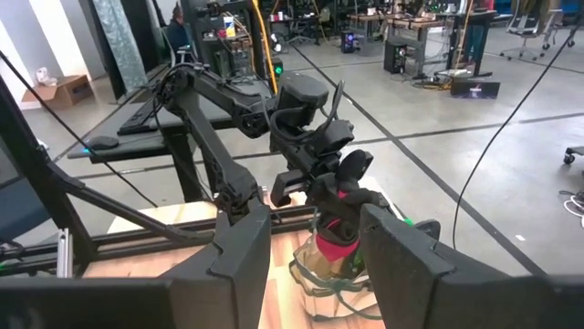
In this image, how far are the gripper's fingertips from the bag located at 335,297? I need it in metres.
I'd put it at 0.409 m.
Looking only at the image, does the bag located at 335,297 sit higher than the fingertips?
No.
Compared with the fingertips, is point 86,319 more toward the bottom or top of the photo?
Point 86,319 is closer to the bottom edge than the fingertips.
